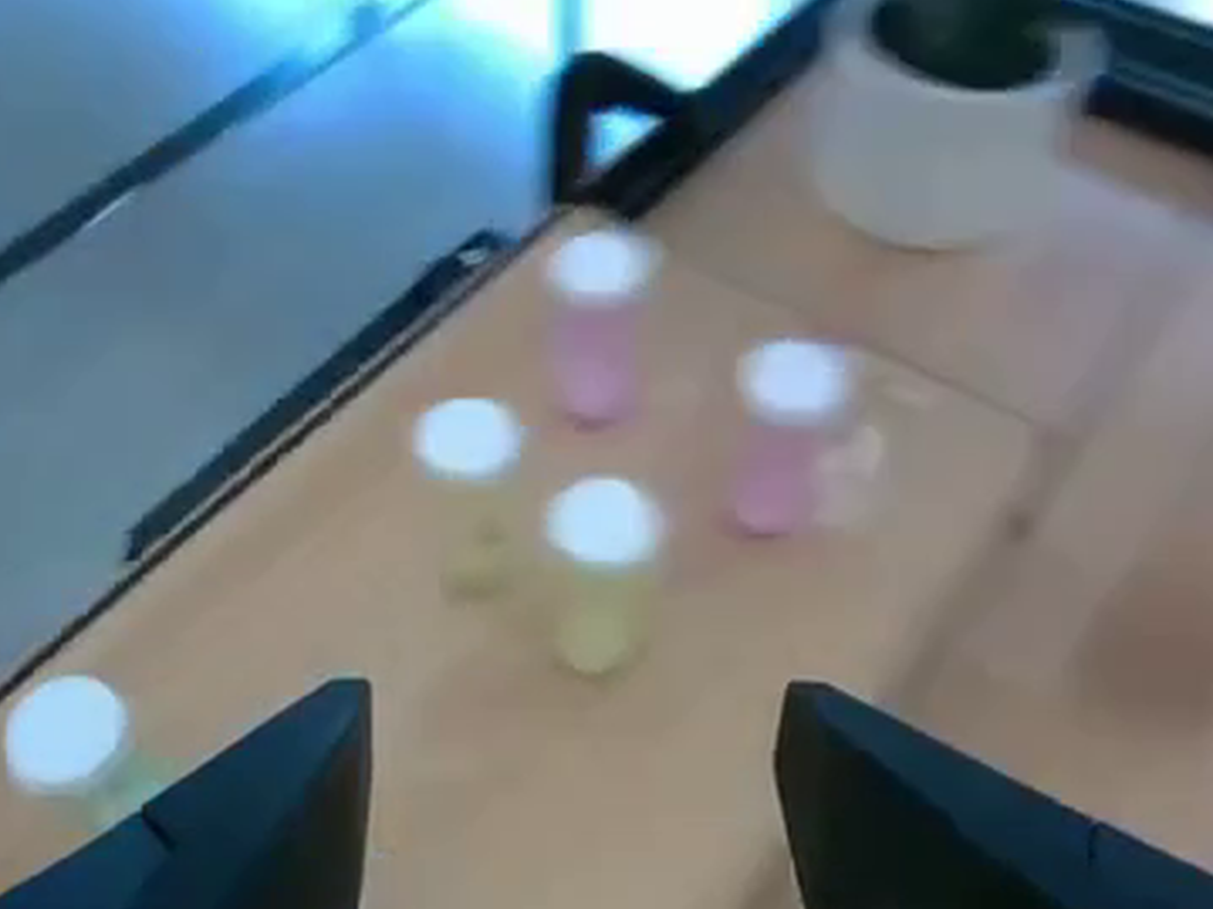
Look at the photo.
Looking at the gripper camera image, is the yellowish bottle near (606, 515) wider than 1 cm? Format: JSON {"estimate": true}
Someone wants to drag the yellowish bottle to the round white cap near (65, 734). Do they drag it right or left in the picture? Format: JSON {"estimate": "left"}
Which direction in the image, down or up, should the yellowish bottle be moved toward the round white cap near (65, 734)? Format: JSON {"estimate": "down"}
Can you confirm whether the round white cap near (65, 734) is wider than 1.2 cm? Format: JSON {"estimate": true}
